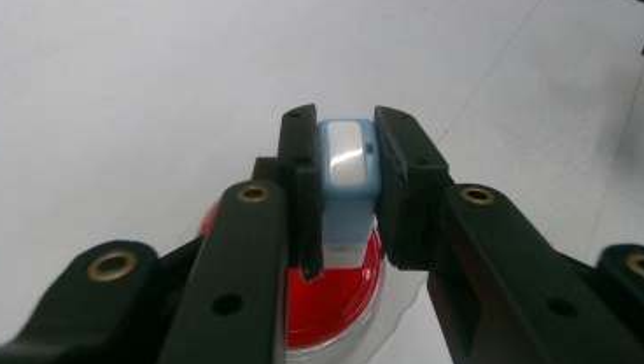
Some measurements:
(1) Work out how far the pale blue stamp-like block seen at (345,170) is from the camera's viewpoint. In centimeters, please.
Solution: About 9.7 centimeters.
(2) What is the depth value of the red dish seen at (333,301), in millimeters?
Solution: About 148 millimeters.
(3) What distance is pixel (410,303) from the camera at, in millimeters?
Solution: About 165 millimeters.
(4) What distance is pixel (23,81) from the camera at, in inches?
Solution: About 7.9 inches.
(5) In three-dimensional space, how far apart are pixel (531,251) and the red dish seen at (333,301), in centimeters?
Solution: About 9.7 centimeters.
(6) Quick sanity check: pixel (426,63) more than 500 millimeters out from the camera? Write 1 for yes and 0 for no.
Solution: 0
